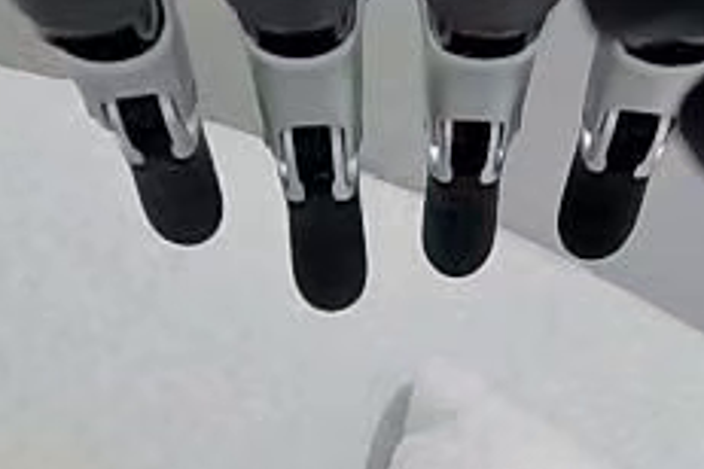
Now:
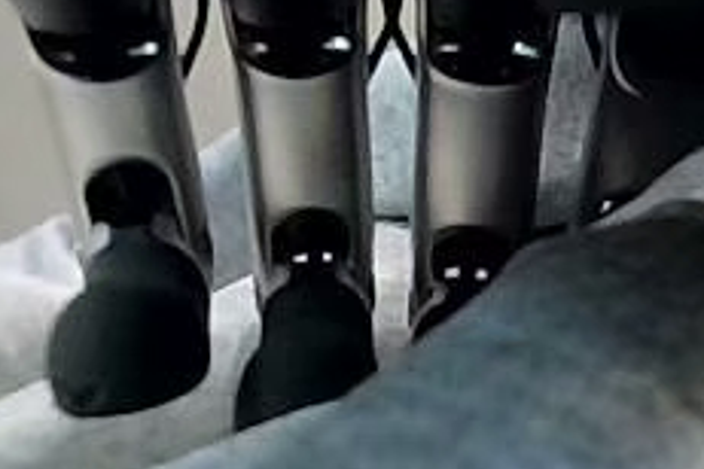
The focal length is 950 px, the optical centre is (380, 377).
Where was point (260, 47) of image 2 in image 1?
on the gripper
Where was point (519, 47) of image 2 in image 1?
on the gripper
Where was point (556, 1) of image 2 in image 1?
on the gripper
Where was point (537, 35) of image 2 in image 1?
on the gripper
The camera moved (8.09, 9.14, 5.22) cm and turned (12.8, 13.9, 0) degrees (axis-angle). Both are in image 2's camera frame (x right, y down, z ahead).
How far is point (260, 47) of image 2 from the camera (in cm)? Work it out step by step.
Same point in image 1: it moves with the camera, so can't triangulate
Depth by eye ≈ 11.6 cm
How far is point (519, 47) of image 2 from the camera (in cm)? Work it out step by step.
Same point in image 1: it moves with the camera, so can't triangulate
Depth by eye ≈ 11.3 cm
